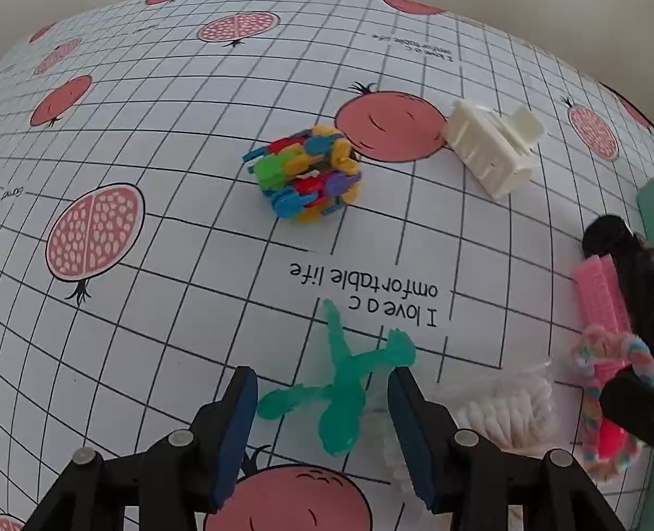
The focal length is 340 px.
Of the pomegranate-print tablecloth located at (147, 330) and the spot at (436, 499), the one nearer the lens is the spot at (436, 499).
The camera sees the multicoloured block toy located at (308, 175) at a depth of 0.130 m.
Given the spot at (516, 353) and the spot at (362, 507), the farther one from the lens is the spot at (516, 353).
Between the translucent teal toy located at (341, 390) and the spot at (545, 458), the nearer to the camera turns out to be the spot at (545, 458).
The segment joining the pomegranate-print tablecloth located at (147, 330) and the multicoloured block toy located at (308, 175) has a length of 0.098 m.
The spot at (285, 170) sits 0.124 m from the camera.
Seen from the camera, the spot at (267, 424) lies at a depth of 0.121 m.
